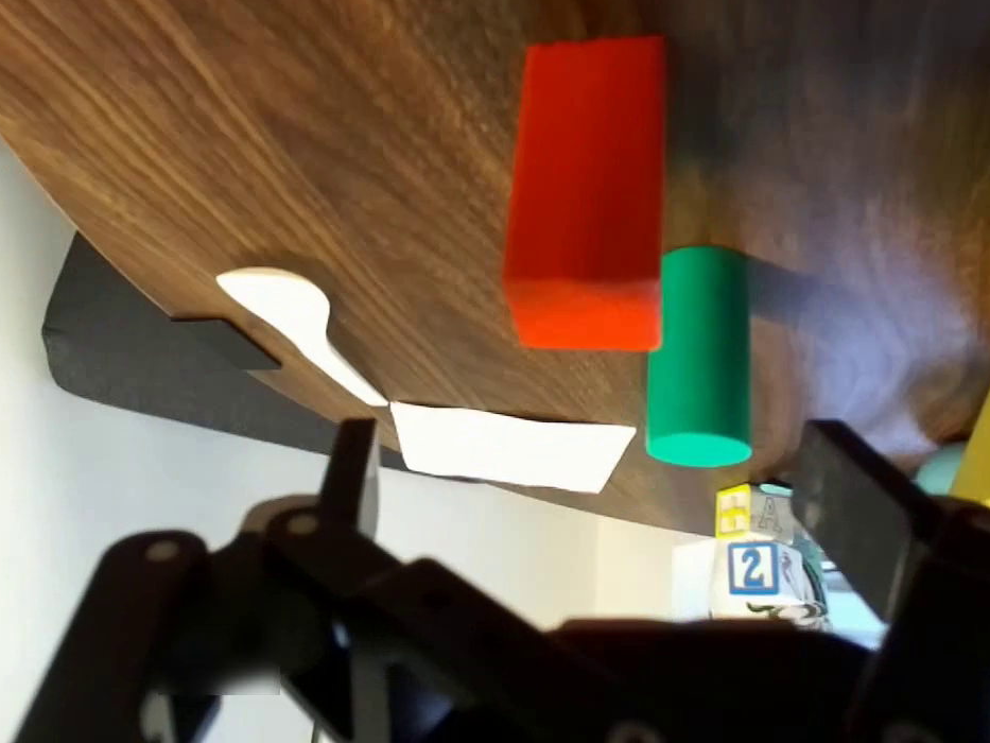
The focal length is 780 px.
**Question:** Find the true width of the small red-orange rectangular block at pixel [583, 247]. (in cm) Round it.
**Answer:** 3 centimetres.

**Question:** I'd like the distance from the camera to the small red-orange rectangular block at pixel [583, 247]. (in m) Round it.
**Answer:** 0.15 metres.

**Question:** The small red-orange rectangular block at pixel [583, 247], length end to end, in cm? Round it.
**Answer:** 7 centimetres.

